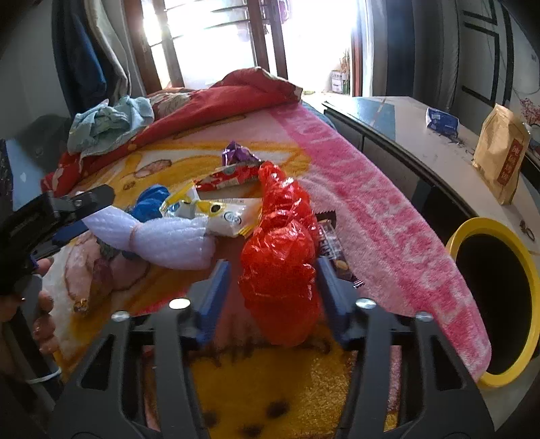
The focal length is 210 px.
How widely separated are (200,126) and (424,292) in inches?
18.72

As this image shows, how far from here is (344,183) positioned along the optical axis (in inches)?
8.83

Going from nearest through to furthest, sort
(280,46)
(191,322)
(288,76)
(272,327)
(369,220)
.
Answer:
(191,322) < (272,327) < (369,220) < (280,46) < (288,76)

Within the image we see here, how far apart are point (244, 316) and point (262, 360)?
36mm

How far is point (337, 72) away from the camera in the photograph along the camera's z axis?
2224 mm

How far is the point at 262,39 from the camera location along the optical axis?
1.082m

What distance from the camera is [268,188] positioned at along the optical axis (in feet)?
0.508

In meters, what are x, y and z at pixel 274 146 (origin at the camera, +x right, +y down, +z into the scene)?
(0.007, -0.103, 0.299)

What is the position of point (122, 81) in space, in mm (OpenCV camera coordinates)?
(-820, -741, 753)

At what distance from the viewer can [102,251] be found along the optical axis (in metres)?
0.184

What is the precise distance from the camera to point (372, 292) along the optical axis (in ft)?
0.445

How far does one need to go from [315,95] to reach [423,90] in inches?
56.94

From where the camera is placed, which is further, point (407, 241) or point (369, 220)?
point (369, 220)

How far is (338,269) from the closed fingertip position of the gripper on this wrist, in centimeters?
4.7

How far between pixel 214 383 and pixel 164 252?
4.03 inches

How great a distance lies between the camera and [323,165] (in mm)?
252

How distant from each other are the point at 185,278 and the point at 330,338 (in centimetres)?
12.6

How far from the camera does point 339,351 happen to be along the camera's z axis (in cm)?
11.1

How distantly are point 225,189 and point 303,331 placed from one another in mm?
181

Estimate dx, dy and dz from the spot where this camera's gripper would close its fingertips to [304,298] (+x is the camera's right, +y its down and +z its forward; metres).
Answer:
(0.016, 0.005, -0.031)

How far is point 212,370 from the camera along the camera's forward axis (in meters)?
0.109

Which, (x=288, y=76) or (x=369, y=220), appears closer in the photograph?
(x=369, y=220)

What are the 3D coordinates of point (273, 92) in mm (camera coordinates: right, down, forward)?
(7, -277, 411)

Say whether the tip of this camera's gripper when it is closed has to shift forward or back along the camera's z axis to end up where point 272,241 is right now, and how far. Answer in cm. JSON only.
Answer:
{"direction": "back", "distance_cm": 2.1}

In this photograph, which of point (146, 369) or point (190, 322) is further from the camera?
point (146, 369)

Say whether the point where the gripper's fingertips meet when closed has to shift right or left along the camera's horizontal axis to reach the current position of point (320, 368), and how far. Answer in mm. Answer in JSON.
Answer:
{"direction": "right", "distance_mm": 31}

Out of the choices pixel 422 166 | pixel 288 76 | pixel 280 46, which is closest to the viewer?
pixel 422 166
